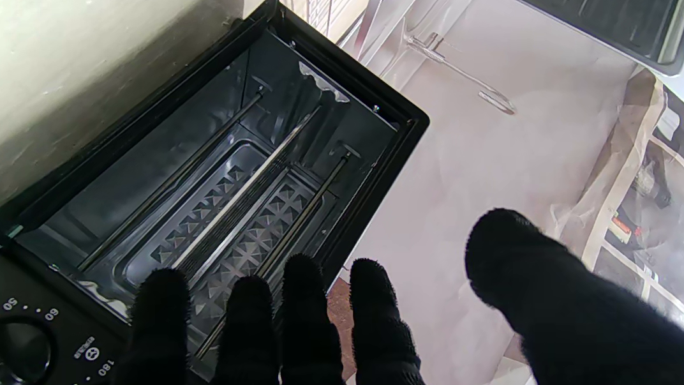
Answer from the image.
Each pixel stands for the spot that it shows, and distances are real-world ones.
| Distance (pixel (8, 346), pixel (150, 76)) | 19.1 cm. |
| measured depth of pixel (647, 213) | 75.5 cm. |
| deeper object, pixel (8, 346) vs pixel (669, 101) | Pixel (669, 101). |
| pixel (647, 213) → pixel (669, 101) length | 30.3 cm. |
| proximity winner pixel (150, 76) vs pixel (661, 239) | Pixel (150, 76). |
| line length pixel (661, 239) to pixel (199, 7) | 96.3 cm. |
